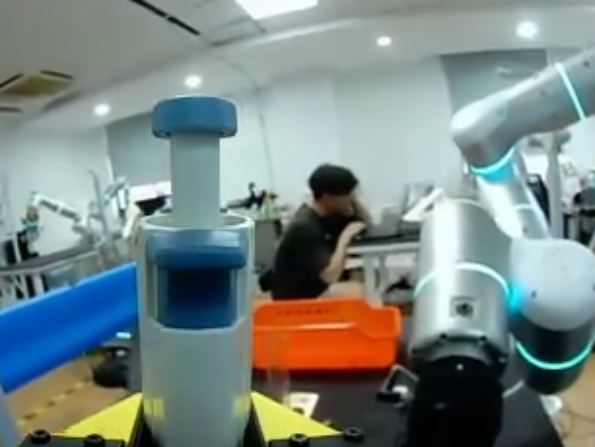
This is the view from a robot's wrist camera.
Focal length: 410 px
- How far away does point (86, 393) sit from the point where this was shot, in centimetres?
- About 215.1 cm.
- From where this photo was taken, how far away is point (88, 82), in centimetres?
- About 399.2 cm.
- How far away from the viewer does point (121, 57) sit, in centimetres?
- About 359.1 cm.
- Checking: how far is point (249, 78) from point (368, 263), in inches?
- About 155.6 in.
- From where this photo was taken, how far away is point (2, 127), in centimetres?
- About 429.1 cm.
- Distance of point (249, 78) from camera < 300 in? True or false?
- True.
